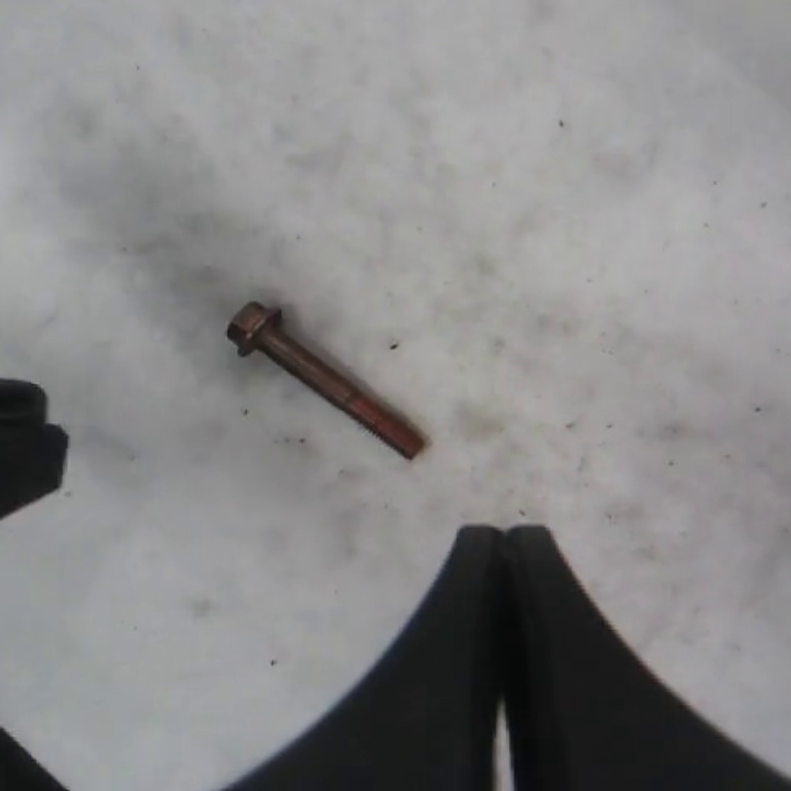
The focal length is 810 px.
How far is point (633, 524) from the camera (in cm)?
27.0
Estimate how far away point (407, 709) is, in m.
0.072
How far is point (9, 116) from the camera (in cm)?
28.2
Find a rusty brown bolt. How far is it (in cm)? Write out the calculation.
Location: (327, 379)
Edges: (234, 316), (422, 433)
Apparent size = √((422 − 234)² + (433 − 316)²) = 221 px
True size ≈ 7.4 cm
Distance = focal length × true size ÷ apparent size = 810 × 7.4 ÷ 221 = 27.1 cm
